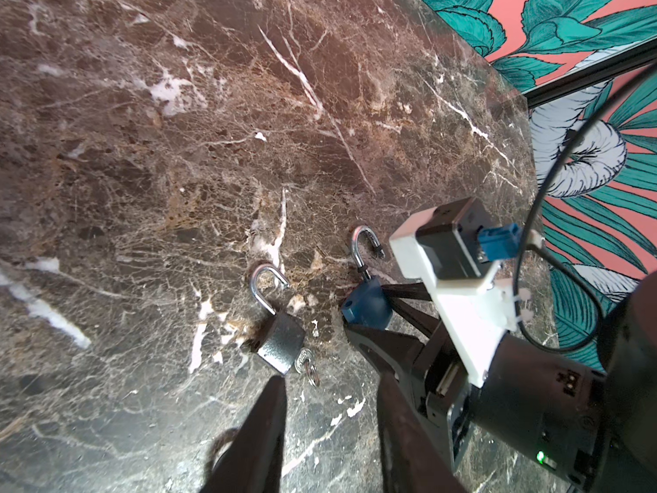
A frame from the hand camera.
| fingertip distance (the close padlock seen at <279, 347>) | 11.2 cm |
| the small blue padlock seen at <367, 308> offset from gripper (L/R) | 3.7 cm right |
